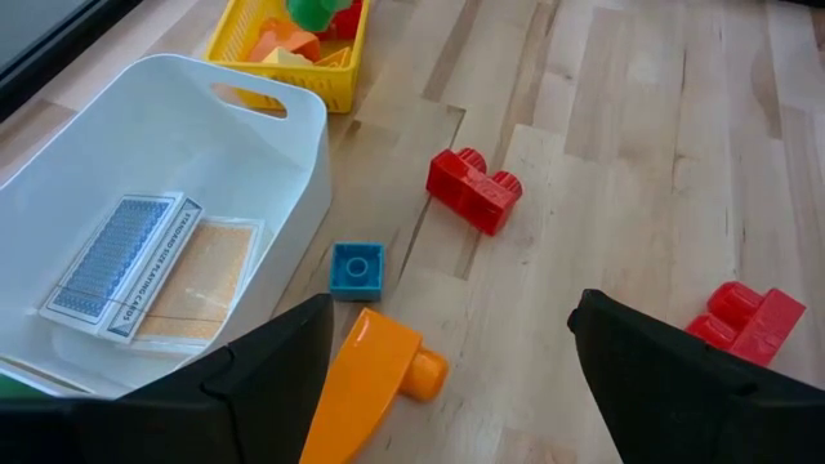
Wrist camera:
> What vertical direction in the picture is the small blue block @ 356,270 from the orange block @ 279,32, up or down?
down
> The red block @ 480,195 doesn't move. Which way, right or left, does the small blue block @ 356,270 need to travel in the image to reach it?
right
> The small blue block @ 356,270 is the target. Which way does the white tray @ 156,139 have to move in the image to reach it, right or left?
right
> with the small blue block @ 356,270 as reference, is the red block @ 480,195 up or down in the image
up
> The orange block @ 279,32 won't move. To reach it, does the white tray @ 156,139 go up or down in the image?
up
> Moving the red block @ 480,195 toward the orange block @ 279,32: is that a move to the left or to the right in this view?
left
